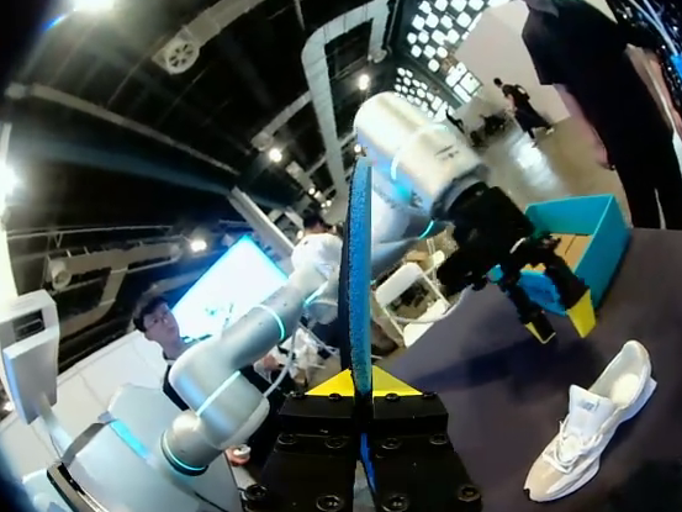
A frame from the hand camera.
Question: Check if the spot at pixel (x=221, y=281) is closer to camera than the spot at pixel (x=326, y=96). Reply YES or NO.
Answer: YES

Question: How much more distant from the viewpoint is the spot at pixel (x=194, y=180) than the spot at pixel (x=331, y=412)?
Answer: Around 5.1m deeper.

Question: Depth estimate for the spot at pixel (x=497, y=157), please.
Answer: 5.1m or so.

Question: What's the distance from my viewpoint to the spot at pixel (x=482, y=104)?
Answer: The spot at pixel (x=482, y=104) sits about 5.4m away.

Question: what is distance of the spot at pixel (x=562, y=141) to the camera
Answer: About 2.8m.

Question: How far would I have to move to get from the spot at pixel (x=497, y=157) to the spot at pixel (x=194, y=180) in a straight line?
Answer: That's roughly 7.2m.

